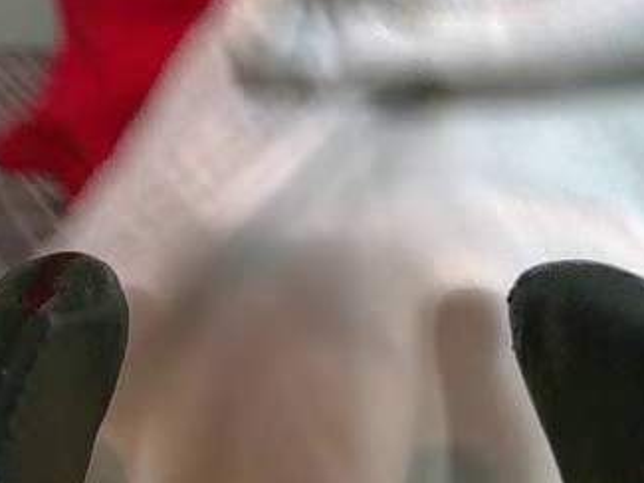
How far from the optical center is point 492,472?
119 mm

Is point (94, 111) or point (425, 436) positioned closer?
point (425, 436)

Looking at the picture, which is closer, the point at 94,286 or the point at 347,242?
the point at 94,286

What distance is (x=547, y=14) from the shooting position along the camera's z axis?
4.92 inches

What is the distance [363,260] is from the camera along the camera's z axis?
138mm

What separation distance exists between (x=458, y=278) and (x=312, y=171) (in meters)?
0.03

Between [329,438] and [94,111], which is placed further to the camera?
[94,111]

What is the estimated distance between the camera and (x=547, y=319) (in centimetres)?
9.9

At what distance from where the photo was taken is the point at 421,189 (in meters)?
0.14

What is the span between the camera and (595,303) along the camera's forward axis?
90mm

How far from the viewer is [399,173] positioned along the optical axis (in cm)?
14.0

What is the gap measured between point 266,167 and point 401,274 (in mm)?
32

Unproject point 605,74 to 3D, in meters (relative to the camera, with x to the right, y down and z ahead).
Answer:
(0.043, -0.026, 0.127)

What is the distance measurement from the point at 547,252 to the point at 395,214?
0.03 m

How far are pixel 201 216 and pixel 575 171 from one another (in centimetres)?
6.5

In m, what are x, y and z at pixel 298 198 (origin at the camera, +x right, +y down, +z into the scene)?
(-0.004, -0.008, 0.144)

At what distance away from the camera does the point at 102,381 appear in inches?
3.79

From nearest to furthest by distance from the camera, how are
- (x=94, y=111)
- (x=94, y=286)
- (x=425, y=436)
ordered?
(x=94, y=286) → (x=425, y=436) → (x=94, y=111)

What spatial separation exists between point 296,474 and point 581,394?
0.167 feet

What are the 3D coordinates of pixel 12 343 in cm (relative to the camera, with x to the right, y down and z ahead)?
(-2.8, 0.9, 7.2)

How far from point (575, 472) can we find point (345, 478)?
0.131 feet

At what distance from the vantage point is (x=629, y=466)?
8.1 centimetres

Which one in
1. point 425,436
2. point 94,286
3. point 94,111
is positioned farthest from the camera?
point 94,111
